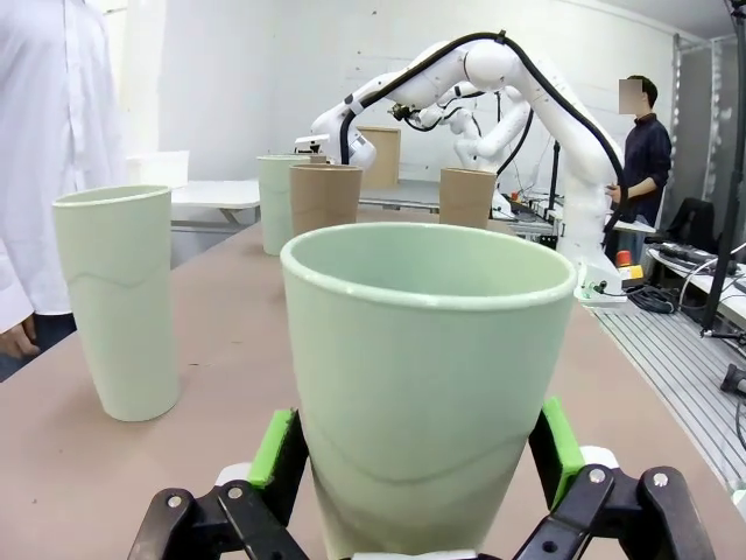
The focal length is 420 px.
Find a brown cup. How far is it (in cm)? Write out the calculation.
Location: (324, 191)
Edges: (291, 199), (359, 197)
Apparent size = sqrt((359 - 291)**2 + (199 - 197)**2) = 68 px
True size ~ 7.7 cm
Distance = focal length * true size / apparent size = 420 * 7.7 / 68 = 47.6 cm
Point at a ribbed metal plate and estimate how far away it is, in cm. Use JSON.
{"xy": [684, 366], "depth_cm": 65.2}
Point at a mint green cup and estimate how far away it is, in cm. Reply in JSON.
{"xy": [428, 326], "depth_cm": 7.4}
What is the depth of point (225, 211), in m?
1.245
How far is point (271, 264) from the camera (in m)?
0.640
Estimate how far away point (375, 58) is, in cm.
330.1
